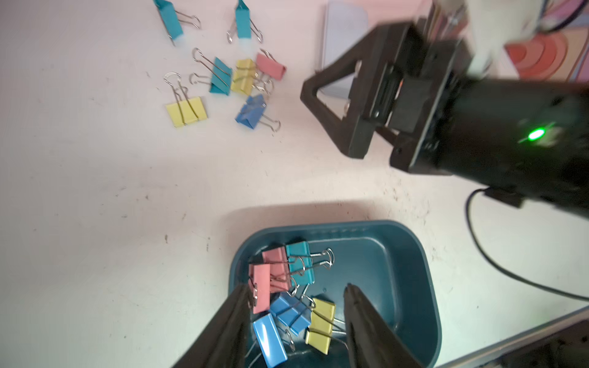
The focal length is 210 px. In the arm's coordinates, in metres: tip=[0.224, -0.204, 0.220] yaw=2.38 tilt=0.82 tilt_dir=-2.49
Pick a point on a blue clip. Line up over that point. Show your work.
Blue clip: pixel (264, 326)
Where the gripper would land: (271, 271)
Error right in the image ≈ -0.007 m
Error up in the image ≈ -0.055 m
Image right, in the arm's axes = (cos(yaw), sin(yaw)) = (cos(2.38), sin(2.38)) = (-0.724, 0.690)
Image up, in the arm's axes = (-sin(yaw), cos(yaw)) = (-0.690, -0.724)
Move = error right * image right + error up * image up = -0.007 * (-0.724, 0.690) + (-0.055) * (-0.690, -0.724) = (0.043, 0.035) m
New position = tip + move = (0.224, -0.204) + (0.043, 0.035) = (0.267, -0.169) m
Length of the move = sqrt(0.043^2 + 0.035^2) = 0.055 m
Lined up before the move (within 0.02 m)? 0.055 >= 0.02, so no
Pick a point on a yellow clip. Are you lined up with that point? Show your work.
Yellow clip: pixel (195, 101)
Where the gripper would land: (271, 271)
Error right in the image ≈ -0.127 m
Error up in the image ≈ 0.231 m
Image right, in the arm's axes = (cos(yaw), sin(yaw)) = (cos(2.38), sin(2.38)) = (-0.724, 0.690)
Image up, in the arm's axes = (-sin(yaw), cos(yaw)) = (-0.690, -0.724)
Move = error right * image right + error up * image up = -0.127 * (-0.724, 0.690) + 0.231 * (-0.690, -0.724) = (-0.067, -0.255) m
New position = tip + move = (0.224, -0.204) + (-0.067, -0.255) = (0.157, -0.459) m
Length of the move = sqrt((-0.067)^2 + (-0.255)^2) = 0.264 m
Lined up (within 0.02 m)? 0.264 >= 0.02, so no
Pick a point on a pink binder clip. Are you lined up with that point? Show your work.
Pink binder clip: pixel (268, 65)
Where the gripper would land: (271, 271)
Error right in the image ≈ -0.016 m
Error up in the image ≈ 0.319 m
Image right, in the arm's axes = (cos(yaw), sin(yaw)) = (cos(2.38), sin(2.38)) = (-0.724, 0.690)
Image up, in the arm's axes = (-sin(yaw), cos(yaw)) = (-0.690, -0.724)
Move = error right * image right + error up * image up = -0.016 * (-0.724, 0.690) + 0.319 * (-0.690, -0.724) = (-0.209, -0.242) m
New position = tip + move = (0.224, -0.204) + (-0.209, -0.242) = (0.015, -0.446) m
Length of the move = sqrt((-0.209)^2 + (-0.242)^2) = 0.320 m
Lined up (within 0.02 m)? 0.320 >= 0.02, so no
